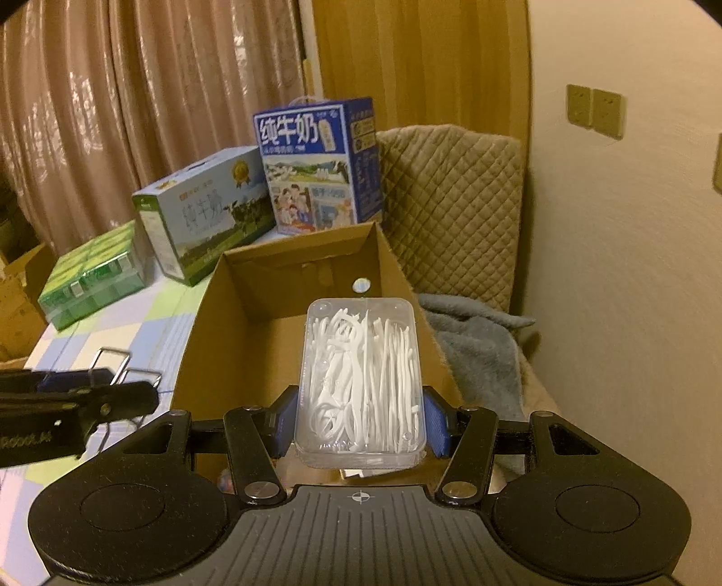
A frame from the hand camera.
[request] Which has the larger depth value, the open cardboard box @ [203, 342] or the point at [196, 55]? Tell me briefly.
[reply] The point at [196, 55] is further away.
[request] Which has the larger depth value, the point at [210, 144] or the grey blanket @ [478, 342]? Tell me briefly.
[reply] The point at [210, 144] is further away.
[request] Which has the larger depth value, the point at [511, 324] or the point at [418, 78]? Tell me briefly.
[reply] The point at [511, 324] is further away.
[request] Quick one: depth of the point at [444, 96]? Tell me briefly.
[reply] About 62.5cm.
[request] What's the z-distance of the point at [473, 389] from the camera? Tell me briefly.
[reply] I'd say 68.2cm.
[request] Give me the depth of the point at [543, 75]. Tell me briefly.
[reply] Maybe 55.9cm.
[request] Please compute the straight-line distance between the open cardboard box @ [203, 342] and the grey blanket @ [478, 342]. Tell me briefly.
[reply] 58.6cm
